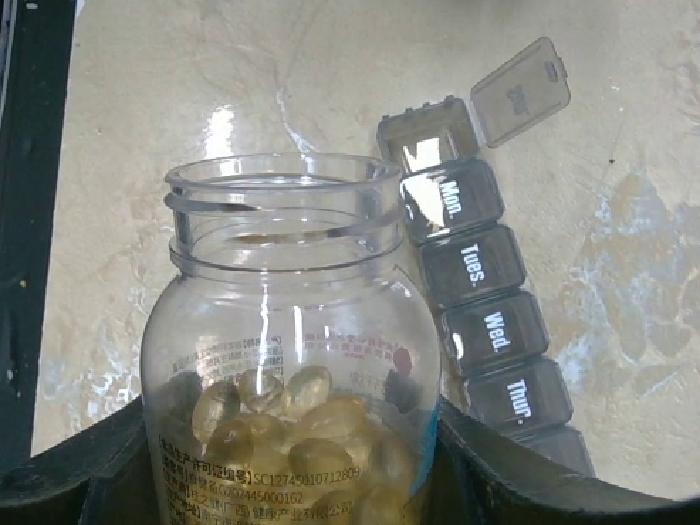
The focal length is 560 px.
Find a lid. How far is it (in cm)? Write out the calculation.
Pixel: (524, 91)
Endpoints: (387, 158), (565, 69)
Apparent size = √((565 − 387)² + (158 − 69)²) = 199 px
True size ≈ 7.2 cm
Distance from the camera = focal length × true size / apparent size = 560 × 7.2 / 199 = 20.3 cm
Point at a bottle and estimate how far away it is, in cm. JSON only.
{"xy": [291, 354], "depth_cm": 8.0}
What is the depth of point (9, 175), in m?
0.27
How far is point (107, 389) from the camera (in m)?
0.25
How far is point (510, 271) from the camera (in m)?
0.22
